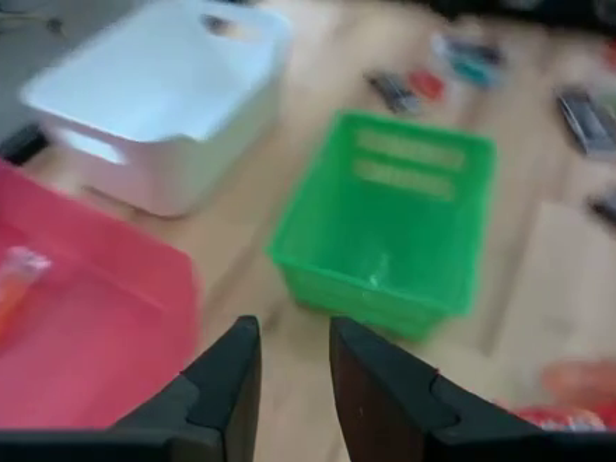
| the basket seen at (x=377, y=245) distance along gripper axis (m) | 0.21 |
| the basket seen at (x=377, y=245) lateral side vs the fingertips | right |
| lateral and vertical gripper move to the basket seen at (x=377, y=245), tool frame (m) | 0.08 right, 0.05 down |
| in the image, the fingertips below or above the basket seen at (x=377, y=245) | below |
